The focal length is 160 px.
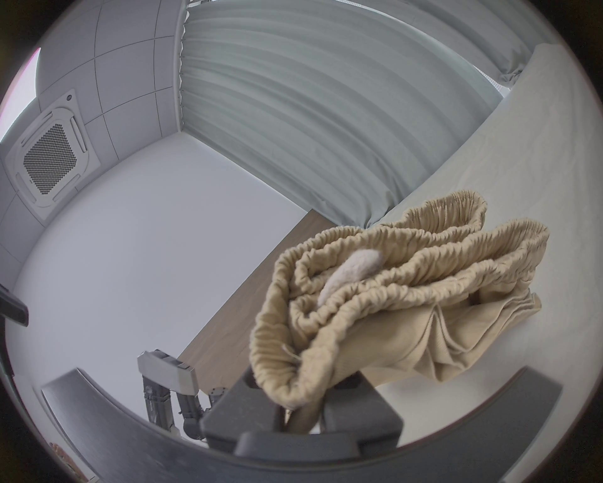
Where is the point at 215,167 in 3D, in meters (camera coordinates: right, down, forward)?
(-0.845, -0.739, 1.410)

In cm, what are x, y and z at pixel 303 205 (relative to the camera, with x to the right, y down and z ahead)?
(2.4, -32.7, 144.2)

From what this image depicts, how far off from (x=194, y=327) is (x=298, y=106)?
1514 millimetres

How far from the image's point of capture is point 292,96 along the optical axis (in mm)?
855

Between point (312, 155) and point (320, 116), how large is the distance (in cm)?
28.8

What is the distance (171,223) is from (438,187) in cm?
167.4

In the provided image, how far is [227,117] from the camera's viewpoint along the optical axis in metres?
1.183

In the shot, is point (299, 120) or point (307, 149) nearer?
point (299, 120)

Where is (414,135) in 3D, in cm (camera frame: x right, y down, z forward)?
(62.8, -58.7, 68.1)

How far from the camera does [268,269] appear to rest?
3.470ft

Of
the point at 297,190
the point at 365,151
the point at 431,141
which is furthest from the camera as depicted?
the point at 297,190

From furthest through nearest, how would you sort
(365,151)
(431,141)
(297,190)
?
1. (297,190)
2. (365,151)
3. (431,141)

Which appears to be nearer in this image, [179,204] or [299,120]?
[299,120]

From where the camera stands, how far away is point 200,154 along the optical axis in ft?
4.732

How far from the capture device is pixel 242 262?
1.063 metres

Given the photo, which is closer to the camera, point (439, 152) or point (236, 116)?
point (439, 152)

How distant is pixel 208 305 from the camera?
2.803 feet

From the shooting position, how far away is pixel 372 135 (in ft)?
2.668

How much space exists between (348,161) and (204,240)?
3.722 feet

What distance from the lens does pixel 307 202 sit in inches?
55.04

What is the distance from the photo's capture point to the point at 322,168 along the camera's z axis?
1.140 metres

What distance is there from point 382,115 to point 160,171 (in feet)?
6.214

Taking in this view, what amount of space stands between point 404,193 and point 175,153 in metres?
2.201
